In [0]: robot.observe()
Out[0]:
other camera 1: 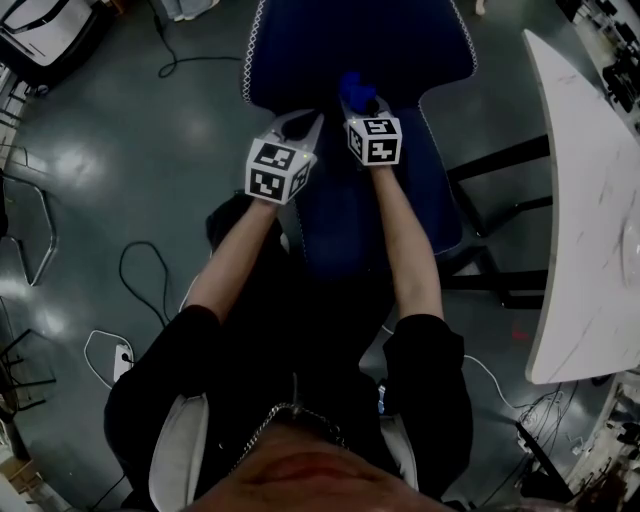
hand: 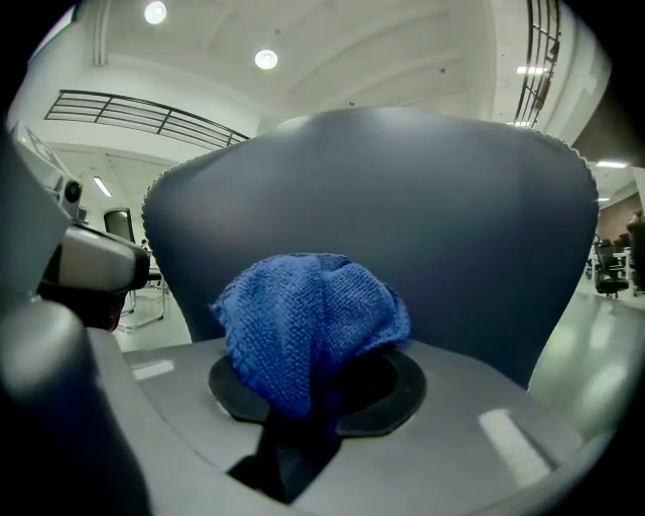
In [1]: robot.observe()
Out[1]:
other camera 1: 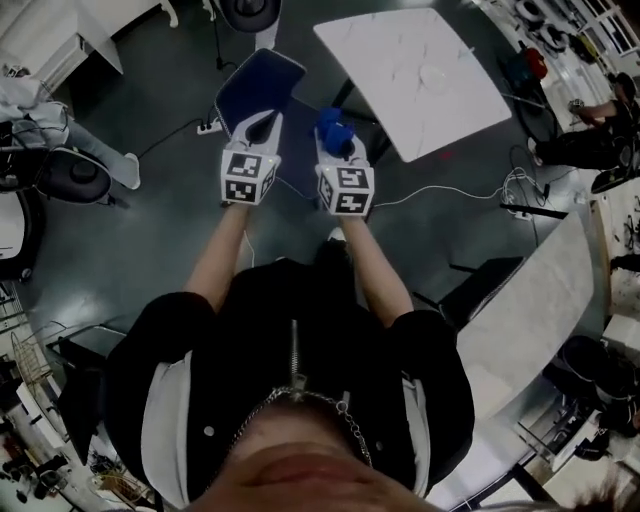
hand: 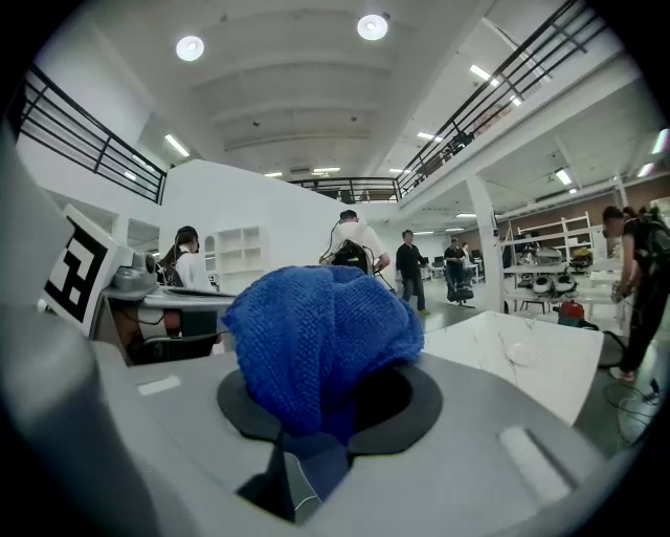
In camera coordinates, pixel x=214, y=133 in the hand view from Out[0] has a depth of 2.50 m.
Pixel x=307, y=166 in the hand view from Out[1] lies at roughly 6.16 m from the camera.
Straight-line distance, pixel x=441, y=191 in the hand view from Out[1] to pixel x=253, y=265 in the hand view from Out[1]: 3.69 m.
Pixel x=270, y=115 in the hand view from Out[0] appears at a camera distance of 3.69 m.
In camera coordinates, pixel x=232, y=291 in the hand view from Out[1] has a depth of 2.17 m.
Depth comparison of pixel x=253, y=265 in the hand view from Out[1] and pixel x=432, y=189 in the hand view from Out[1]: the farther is pixel x=432, y=189 in the hand view from Out[1].
